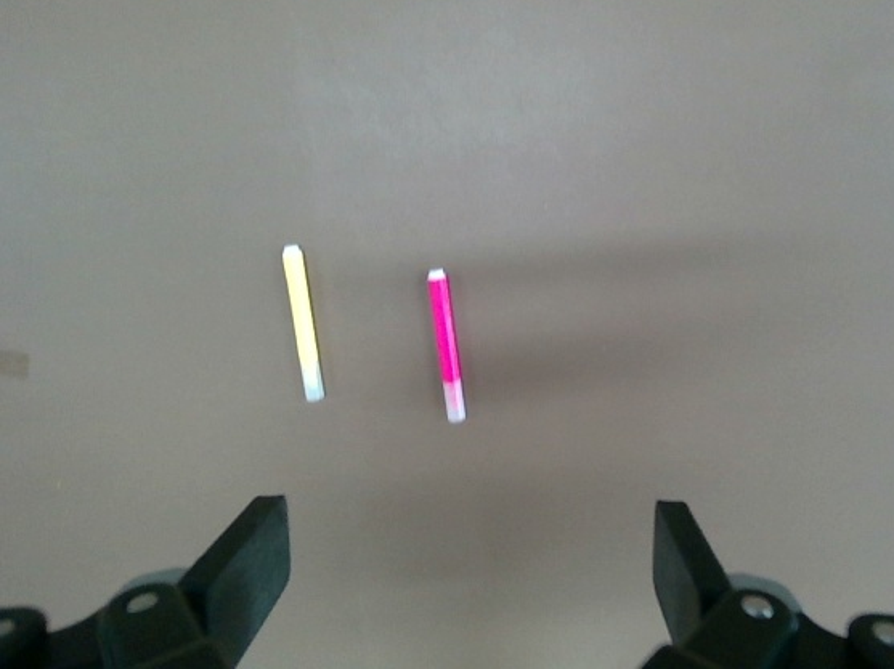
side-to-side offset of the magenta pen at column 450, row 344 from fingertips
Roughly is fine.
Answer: 43 millimeters left
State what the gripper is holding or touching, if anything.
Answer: Nothing; it's open and empty.
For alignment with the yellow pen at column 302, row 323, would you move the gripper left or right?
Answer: left
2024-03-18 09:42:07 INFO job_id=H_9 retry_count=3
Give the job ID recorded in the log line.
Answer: The job ID in the log line is H_9.
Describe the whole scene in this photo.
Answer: Two slim sticks that look like markers or pens, one yellow and one magenta, both with whitish ends, lie side by side on a plain grey-beige surface. Two black gripper fingers reach in from the bottom corners. Soft shadows fall across the surface, and there's a small tan patch at the left edge.
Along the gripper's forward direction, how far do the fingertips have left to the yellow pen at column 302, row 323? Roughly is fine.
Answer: 363 millimeters
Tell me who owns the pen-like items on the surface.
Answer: Can't tell from the photo.
